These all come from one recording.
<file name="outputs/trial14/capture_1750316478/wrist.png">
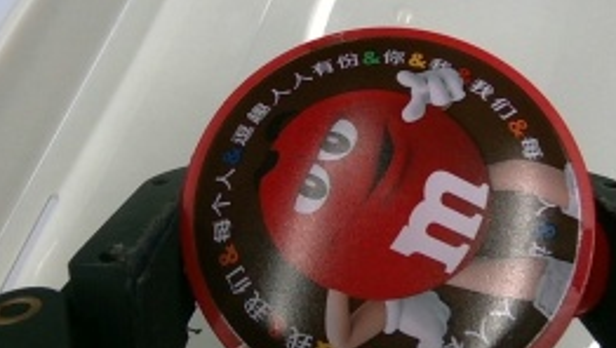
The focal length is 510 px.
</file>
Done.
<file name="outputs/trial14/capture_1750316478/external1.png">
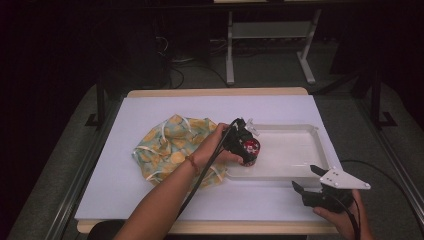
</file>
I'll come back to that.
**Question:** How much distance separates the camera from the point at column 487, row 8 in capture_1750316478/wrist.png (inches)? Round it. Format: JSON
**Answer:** {"answer_in": 7}

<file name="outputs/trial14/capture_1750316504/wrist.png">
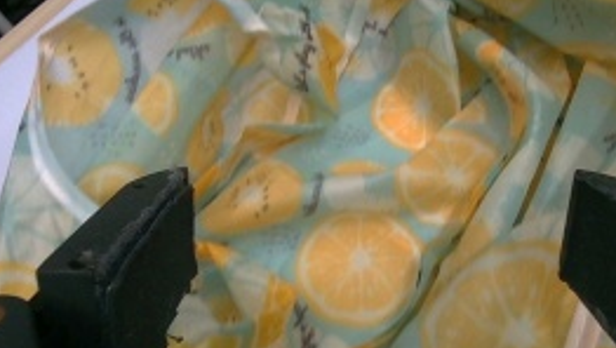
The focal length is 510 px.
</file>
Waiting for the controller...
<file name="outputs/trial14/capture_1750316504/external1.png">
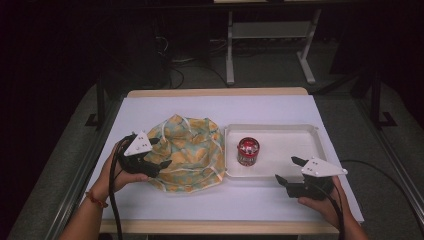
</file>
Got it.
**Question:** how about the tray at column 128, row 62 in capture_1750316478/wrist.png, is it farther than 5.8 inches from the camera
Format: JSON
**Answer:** {"answer": true}

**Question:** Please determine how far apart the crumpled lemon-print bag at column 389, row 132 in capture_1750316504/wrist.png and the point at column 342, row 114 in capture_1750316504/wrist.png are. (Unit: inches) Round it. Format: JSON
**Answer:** {"answer_in": 1}

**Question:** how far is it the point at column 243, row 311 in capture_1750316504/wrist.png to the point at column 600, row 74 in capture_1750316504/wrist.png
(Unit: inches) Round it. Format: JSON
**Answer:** {"answer_in": 6}

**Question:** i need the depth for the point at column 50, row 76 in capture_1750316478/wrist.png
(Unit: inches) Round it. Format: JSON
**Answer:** {"answer_in": 7}

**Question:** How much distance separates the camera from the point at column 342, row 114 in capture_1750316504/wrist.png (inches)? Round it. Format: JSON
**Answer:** {"answer_in": 10}

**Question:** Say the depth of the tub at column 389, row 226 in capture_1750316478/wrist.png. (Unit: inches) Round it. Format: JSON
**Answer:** {"answer_in": 3}

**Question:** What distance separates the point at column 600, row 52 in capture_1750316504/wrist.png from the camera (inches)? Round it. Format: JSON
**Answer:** {"answer_in": 8}

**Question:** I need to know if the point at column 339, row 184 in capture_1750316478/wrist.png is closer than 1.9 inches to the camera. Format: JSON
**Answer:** {"answer": false}

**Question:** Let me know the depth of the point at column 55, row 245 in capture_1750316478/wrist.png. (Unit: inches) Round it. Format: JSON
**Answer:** {"answer_in": 7}

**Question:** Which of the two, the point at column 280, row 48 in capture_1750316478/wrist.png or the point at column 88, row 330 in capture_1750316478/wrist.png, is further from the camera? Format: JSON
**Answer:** {"answer": "point at column 280, row 48 in capture_1750316478/wrist.png"}

